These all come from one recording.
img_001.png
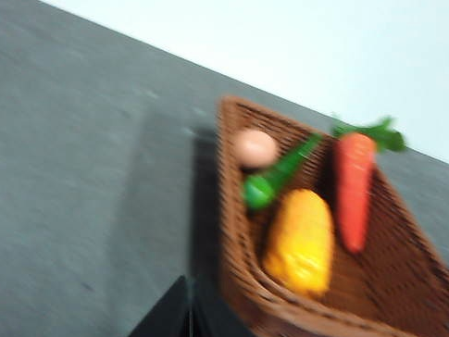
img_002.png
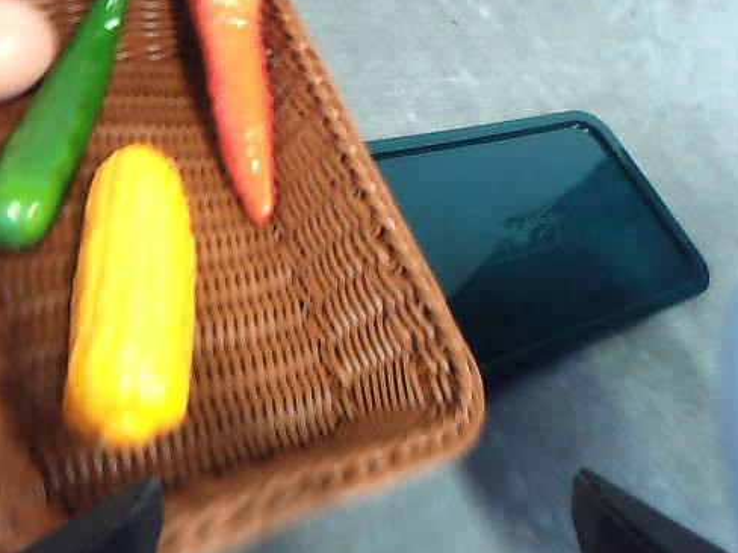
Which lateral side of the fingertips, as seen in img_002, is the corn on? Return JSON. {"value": "left"}
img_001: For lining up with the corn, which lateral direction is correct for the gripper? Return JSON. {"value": "right"}
